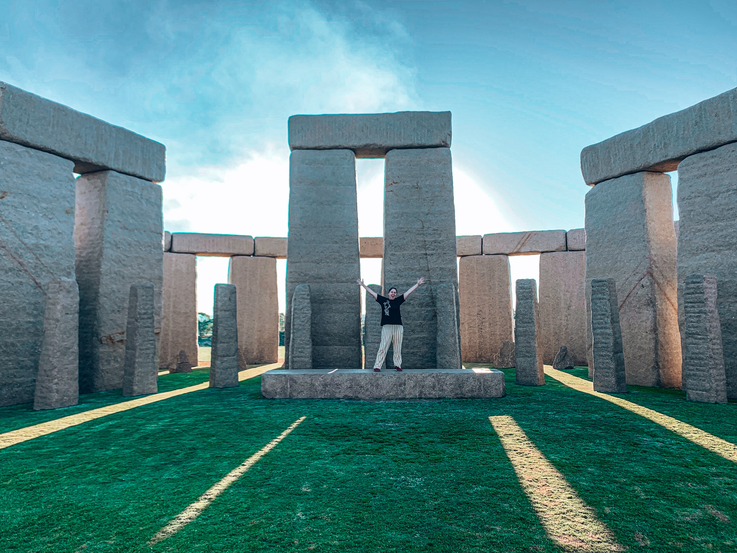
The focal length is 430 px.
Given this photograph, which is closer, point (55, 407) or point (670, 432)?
point (670, 432)

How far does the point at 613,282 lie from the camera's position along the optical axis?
6191mm

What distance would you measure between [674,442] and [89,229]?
8.16 m

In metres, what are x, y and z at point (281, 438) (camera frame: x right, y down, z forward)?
(-0.78, 1.44, 3.83)

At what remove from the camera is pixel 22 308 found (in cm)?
581

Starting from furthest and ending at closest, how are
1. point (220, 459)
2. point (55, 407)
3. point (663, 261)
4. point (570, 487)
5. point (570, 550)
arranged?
point (663, 261)
point (55, 407)
point (220, 459)
point (570, 487)
point (570, 550)

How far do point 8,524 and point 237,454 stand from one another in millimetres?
1423

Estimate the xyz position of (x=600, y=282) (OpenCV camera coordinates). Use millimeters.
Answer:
(3338, 83, 6195)

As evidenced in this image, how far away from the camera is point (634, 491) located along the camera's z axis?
268 centimetres

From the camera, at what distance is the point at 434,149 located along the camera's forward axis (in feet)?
24.8

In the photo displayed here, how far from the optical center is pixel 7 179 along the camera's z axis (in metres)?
5.73

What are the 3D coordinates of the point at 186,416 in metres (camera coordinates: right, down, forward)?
(-2.01, 1.55, 4.76)

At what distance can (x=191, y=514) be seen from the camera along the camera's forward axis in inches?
95.8

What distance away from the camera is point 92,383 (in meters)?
6.63

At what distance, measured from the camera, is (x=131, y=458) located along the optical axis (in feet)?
11.2

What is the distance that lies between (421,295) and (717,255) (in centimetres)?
415

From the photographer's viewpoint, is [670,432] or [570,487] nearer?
[570,487]

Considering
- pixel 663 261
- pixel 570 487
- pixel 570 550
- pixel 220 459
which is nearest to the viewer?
pixel 570 550

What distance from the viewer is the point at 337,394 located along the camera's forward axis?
18.7ft

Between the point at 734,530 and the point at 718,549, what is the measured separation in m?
0.28

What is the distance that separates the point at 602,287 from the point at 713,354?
4.86 feet

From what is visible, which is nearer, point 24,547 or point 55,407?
point 24,547

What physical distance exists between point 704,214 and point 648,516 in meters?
5.34
